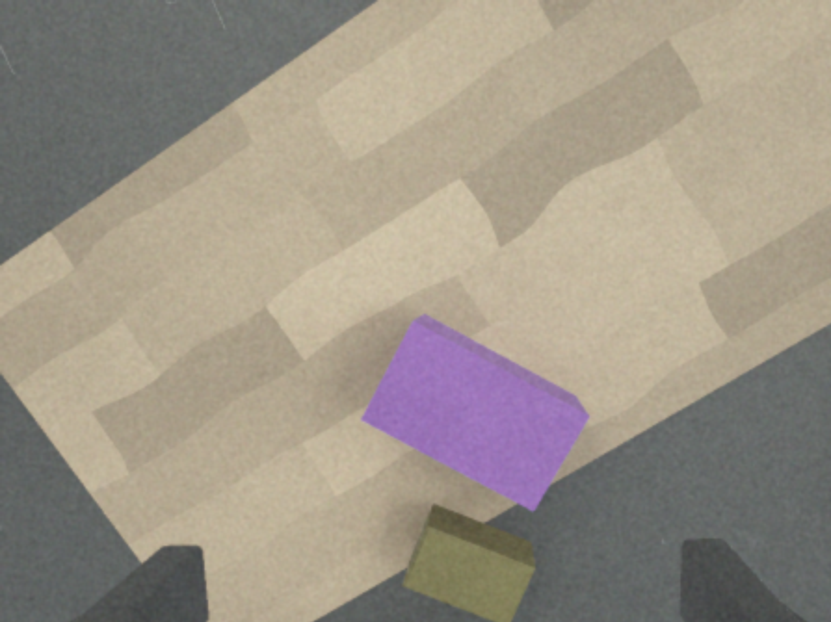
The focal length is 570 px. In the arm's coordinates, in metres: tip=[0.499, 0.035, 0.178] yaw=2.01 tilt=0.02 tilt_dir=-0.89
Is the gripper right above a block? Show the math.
Block: pixel (476, 411)
Where the gripper would land: (463, 449)
Gap right in the image ≈ 0.006 m
Gap up in the image ≈ 0.015 m
Image right, in the arm's axes = (cos(yaw), sin(yaw)) = (cos(2.01), sin(2.01)) = (-0.425, 0.905)
Image up, in the arm's axes = (-sin(yaw), cos(yaw)) = (-0.905, -0.425)
Move = gap right * image right + gap up * image up = 0.006 * (-0.425, 0.905) + 0.015 * (-0.905, -0.425) = (-0.016, -0.001) m
Goal = tip + move = (0.499, 0.035) + (-0.016, -0.001) = (0.483, 0.034) m
Distance to move = sqrt((-0.016)^2 + (-0.001)^2) = 0.016 m
Lined up (within 0.02 m)? 0.016 < 0.02, so yes
